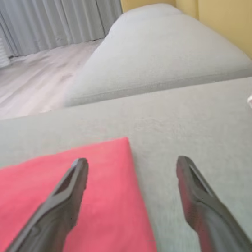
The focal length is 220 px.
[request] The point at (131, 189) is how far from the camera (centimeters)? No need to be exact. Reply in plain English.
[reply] The point at (131, 189) is at a depth of 19 cm.
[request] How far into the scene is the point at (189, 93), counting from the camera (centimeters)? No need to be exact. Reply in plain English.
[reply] In camera coordinates, the point at (189, 93) has a depth of 38 cm.
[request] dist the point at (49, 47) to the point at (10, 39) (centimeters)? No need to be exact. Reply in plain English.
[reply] The vector from the point at (49, 47) to the point at (10, 39) has a length of 63 cm.
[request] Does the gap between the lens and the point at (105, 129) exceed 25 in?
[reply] no
